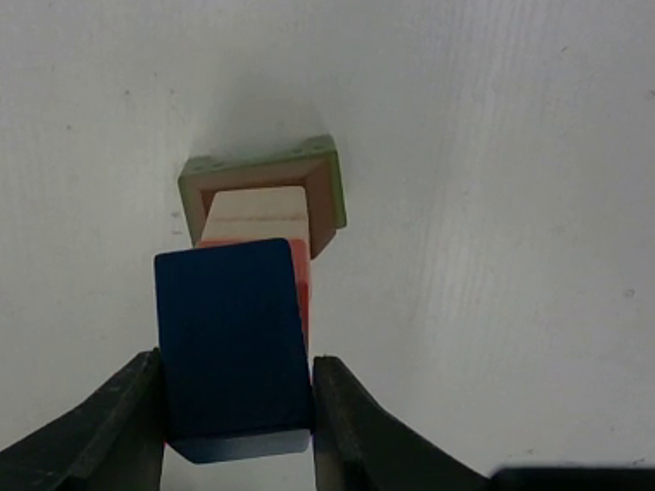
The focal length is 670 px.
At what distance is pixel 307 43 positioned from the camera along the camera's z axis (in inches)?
10.42

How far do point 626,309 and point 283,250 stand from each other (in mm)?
227

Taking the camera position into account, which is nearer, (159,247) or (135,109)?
(135,109)

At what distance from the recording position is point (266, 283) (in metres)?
0.141

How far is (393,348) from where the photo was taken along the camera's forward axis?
31.4 cm

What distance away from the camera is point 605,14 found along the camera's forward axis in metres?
0.270

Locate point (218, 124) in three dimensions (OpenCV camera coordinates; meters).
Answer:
(-0.044, -0.048, 0.273)

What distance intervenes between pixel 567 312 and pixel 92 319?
217mm

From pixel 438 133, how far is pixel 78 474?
227 millimetres

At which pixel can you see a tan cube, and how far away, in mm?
(257, 214), 204 mm

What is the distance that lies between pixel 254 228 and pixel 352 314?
123mm

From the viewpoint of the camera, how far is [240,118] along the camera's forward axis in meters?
0.272

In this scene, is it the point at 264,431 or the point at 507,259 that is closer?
the point at 264,431

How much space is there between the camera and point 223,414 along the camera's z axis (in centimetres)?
13.0

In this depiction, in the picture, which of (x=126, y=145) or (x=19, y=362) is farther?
(x=19, y=362)

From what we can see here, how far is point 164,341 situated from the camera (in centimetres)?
13.6

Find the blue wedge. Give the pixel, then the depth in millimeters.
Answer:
(230, 338), 136 millimeters

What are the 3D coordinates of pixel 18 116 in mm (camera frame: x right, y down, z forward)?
(-125, -52, 265)

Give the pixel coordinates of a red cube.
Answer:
(302, 290)

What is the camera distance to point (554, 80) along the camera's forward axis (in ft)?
0.908
